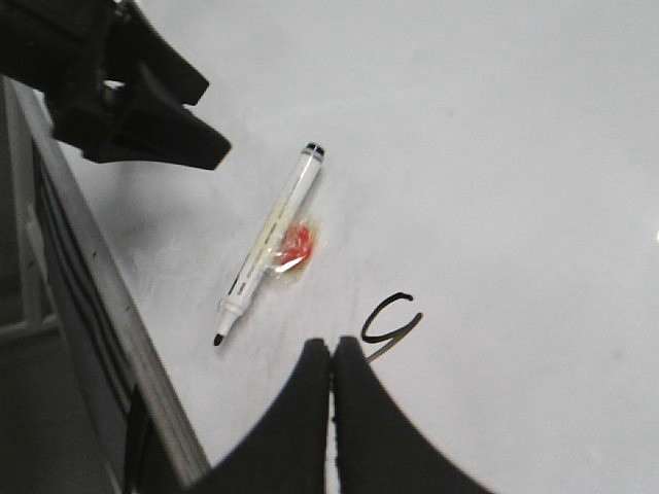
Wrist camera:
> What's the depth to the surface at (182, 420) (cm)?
31.6 cm
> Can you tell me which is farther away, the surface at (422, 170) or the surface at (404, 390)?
the surface at (422, 170)
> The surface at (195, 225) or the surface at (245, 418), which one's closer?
the surface at (245, 418)
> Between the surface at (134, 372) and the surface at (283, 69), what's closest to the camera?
the surface at (134, 372)
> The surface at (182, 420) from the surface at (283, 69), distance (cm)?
26.9 cm
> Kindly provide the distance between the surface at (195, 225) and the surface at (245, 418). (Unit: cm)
14.9 cm
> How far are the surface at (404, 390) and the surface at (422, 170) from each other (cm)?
13.4 cm
